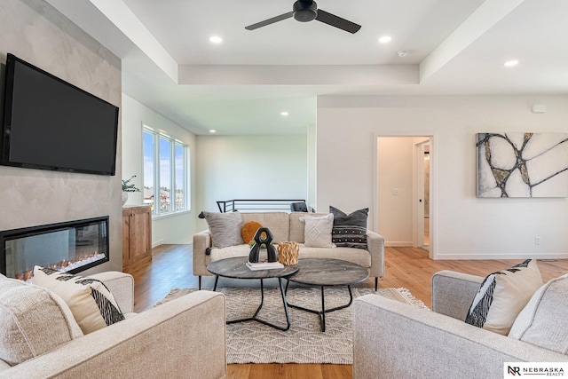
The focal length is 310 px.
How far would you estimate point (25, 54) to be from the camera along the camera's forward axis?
2.21 metres

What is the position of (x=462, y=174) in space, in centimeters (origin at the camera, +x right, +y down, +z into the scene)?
(278, -23, 486)

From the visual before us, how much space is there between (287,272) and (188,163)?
6468 mm

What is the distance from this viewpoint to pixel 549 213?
4879 millimetres

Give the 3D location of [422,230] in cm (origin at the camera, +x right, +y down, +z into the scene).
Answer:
(251, 74, 569)

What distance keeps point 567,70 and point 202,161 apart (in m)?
7.57

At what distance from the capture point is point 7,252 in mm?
2096

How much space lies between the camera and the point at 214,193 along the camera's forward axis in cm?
871

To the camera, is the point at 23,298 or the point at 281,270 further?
the point at 281,270

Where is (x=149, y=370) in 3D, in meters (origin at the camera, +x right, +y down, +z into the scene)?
(-0.45, 0.60, 1.04)

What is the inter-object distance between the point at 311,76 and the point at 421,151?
2688 millimetres

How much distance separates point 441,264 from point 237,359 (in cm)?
365

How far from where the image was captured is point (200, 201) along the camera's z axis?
8680mm

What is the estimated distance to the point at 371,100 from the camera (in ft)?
16.0

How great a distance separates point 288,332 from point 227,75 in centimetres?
345

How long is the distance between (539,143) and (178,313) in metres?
5.76

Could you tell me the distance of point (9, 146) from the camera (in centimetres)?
206

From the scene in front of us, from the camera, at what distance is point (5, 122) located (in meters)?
2.04

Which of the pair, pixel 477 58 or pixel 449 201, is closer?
pixel 477 58

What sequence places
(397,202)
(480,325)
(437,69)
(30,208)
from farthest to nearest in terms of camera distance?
(397,202) → (437,69) → (30,208) → (480,325)

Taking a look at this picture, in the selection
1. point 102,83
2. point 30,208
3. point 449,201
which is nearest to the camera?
point 30,208

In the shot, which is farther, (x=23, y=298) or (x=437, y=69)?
(x=437, y=69)

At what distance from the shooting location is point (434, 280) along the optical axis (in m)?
1.77
